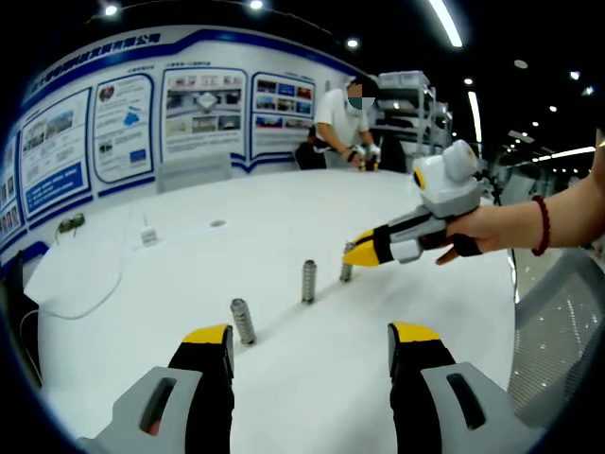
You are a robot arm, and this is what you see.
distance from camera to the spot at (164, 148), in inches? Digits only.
58.5
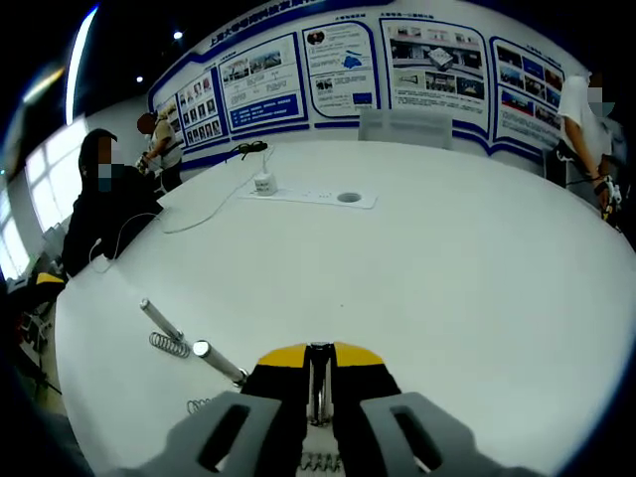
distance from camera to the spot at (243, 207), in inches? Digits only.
15.0
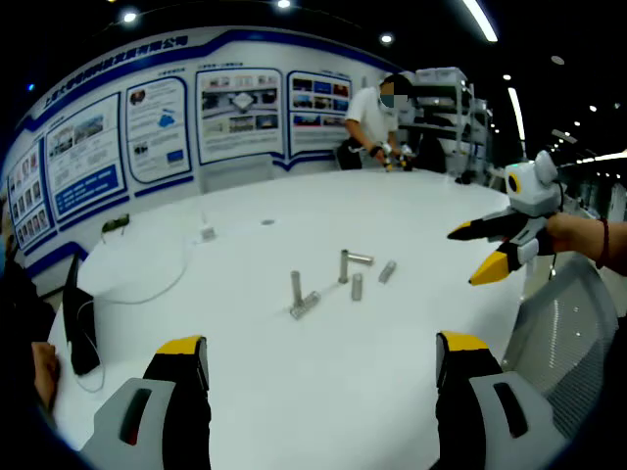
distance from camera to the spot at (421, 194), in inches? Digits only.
33.5
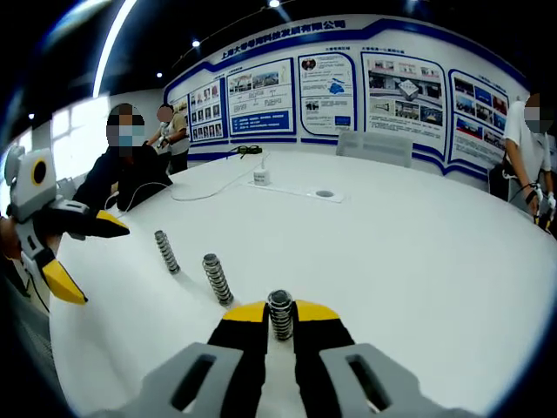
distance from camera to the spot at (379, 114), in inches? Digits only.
60.5
